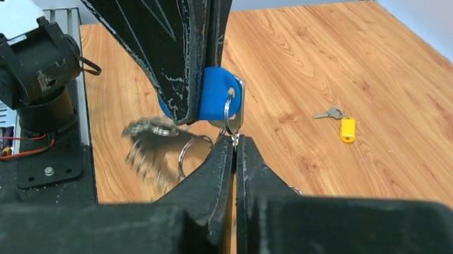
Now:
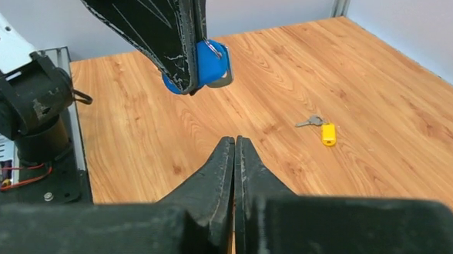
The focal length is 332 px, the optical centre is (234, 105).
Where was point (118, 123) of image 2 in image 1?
[126, 97]
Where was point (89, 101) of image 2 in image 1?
[98, 71]
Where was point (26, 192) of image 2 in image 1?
[26, 163]
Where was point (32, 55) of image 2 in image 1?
[40, 20]
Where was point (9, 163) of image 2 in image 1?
[11, 130]
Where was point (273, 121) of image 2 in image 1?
[290, 110]
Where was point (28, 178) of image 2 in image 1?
[30, 149]
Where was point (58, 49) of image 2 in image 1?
[69, 10]
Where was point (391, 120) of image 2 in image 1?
[415, 120]
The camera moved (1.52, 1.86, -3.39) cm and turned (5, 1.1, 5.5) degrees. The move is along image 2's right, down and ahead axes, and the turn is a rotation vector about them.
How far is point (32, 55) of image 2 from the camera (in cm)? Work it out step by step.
Match in image 1: (40, 20)
Lens distortion: small
Without the rotation = (40, 20) rotated by (-5, -1.1, -5.5) degrees = (29, 68)
Parallax in y = 68 − 55 = 13 px
Pixels from centre = 68 − 105 = -37 px
Depth = (focal length × move down − pixels from centre × move ahead) / parallax = (332 × 1.86 − (-37) × (-3.39)) / 13 = (617.52 − 125.43) / 13 = 492.09 / 13 = 37.9 cm
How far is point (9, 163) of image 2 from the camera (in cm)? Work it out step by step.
Match in image 1: (11, 130)
Lens distortion: small
Without the rotation = (11, 130) rotated by (-5, -1.1, -5.5) degrees = (3, 182)
Parallax in y = 182 − 163 = 19 px
Pixels from centre = 182 − 105 = 77 px
Depth = (focal length × move down − pixels from centre × move ahead) / parallax = (332 × 1.86 − 77 × (-3.39)) / 19 = (617.52 − (-261.03)) / 19 = 878.55 / 19 = 46.2 cm
